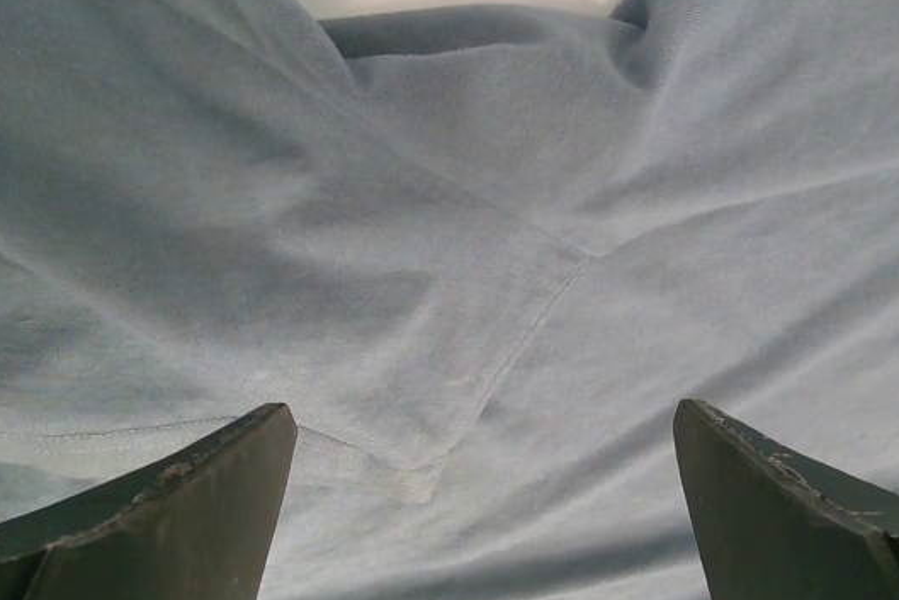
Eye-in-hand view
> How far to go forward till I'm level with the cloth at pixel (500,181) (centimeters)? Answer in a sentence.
The fingertips would come level with the cloth at pixel (500,181) after a forward move of 7.0 cm.
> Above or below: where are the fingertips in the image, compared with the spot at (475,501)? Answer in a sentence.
The fingertips appear above the spot at (475,501) in the image.
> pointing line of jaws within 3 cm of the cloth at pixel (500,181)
Yes.
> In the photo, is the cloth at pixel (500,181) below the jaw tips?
No.
